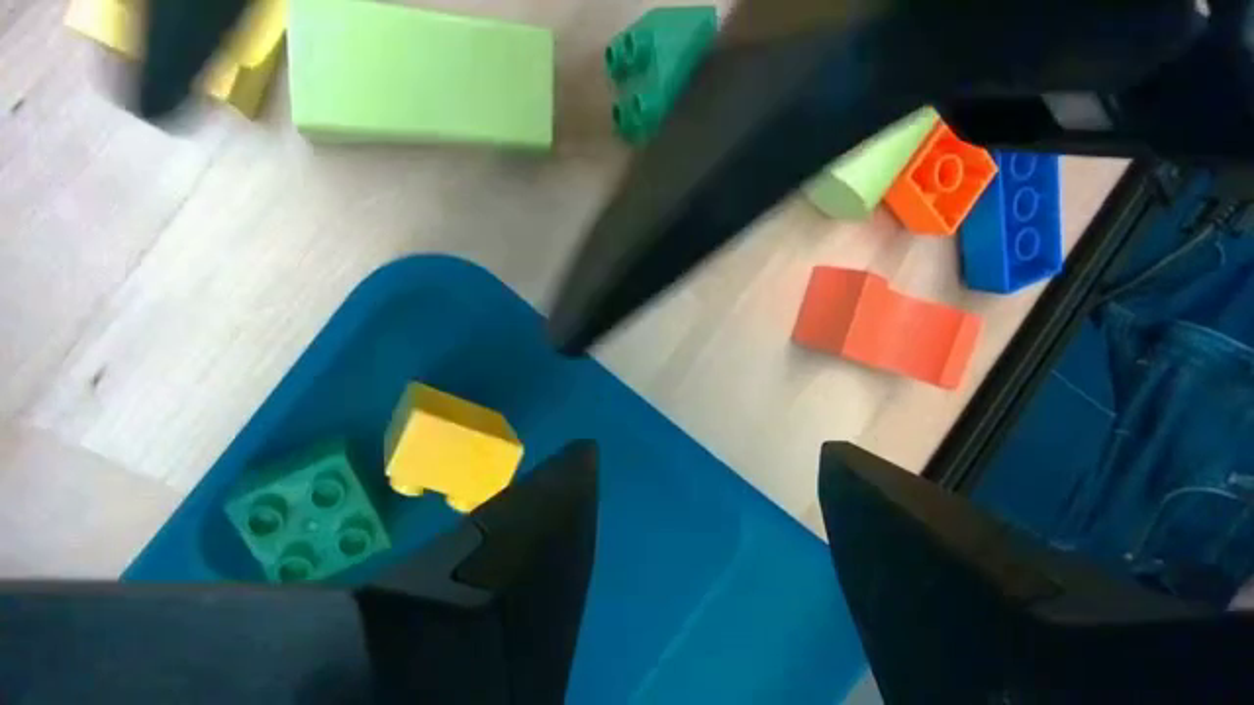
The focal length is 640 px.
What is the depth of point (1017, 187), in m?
0.24
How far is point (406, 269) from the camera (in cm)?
18.5
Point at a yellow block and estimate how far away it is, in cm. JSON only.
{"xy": [451, 443], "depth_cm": 16.8}
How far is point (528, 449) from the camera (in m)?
0.21
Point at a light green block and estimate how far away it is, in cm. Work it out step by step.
Pixel: (406, 75)
Opposite edges: (289, 68), (553, 78)
Size in the image = √((553 - 289)² + (78 - 68)²) = 264 px
True size ≈ 6.0 cm
Distance = focal length · true size / size in the image = 640 · 6.0 / 264 = 14.5 cm
